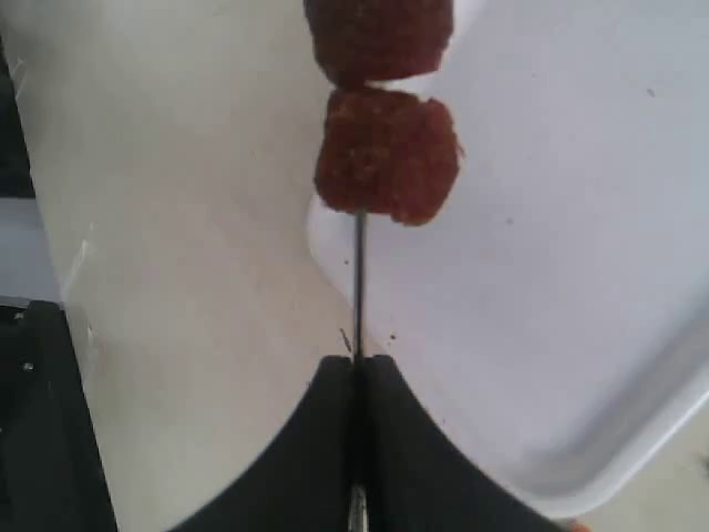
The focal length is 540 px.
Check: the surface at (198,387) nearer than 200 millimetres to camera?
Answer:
No.
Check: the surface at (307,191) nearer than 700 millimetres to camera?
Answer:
Yes.
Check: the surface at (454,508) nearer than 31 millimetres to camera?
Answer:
No.
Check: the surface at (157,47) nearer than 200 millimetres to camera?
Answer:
No.
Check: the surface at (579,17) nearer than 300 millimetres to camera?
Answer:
Yes.
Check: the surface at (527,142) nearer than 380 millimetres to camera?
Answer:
Yes.
